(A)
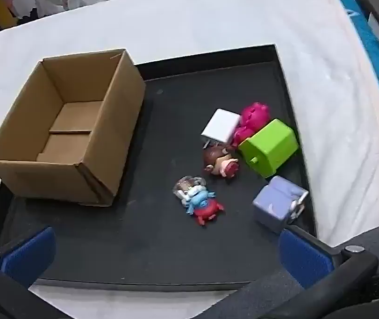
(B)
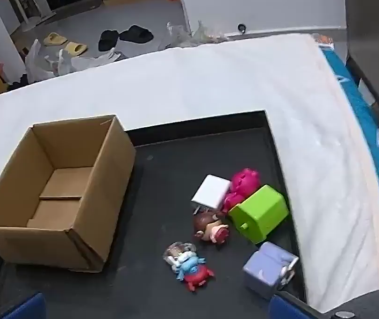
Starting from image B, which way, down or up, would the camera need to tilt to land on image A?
down
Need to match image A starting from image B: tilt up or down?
down
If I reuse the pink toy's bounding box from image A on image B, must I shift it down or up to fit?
down
